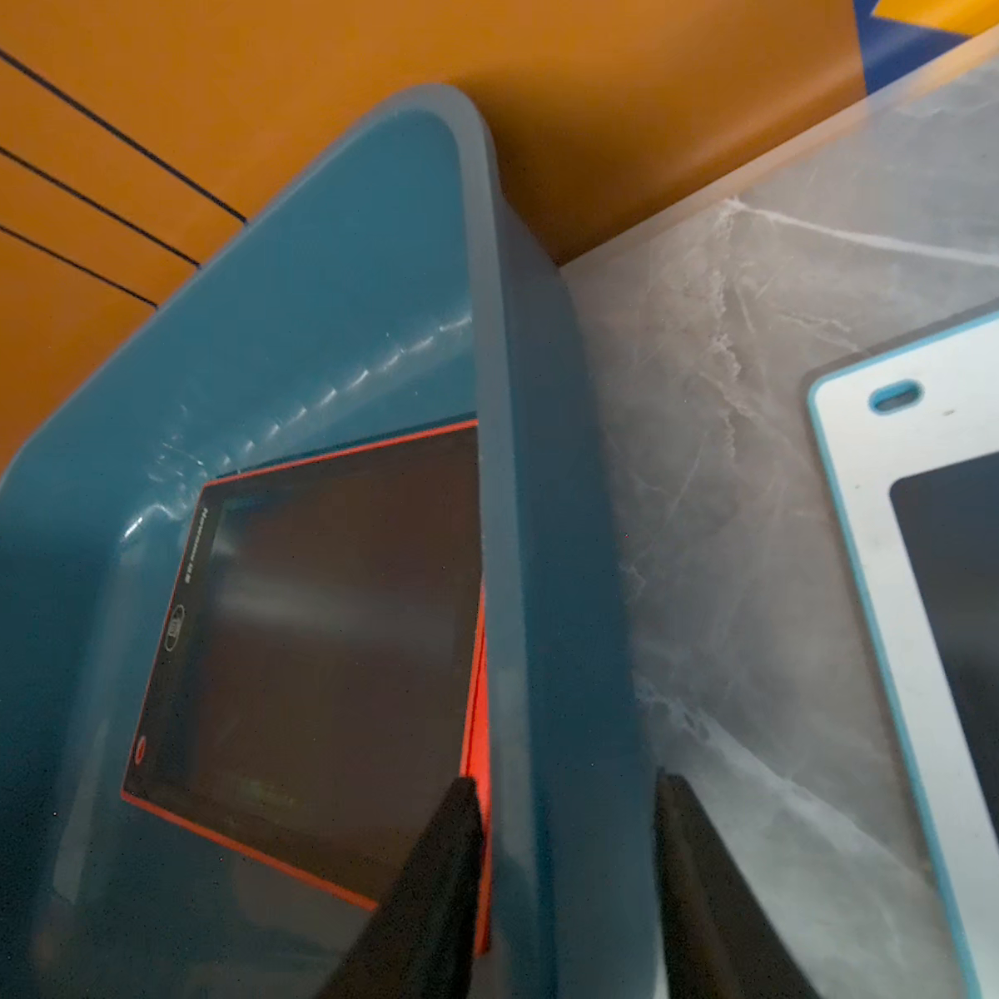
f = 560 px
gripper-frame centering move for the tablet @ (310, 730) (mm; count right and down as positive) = [-98, 82]
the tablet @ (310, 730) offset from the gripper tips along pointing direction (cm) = 8.7
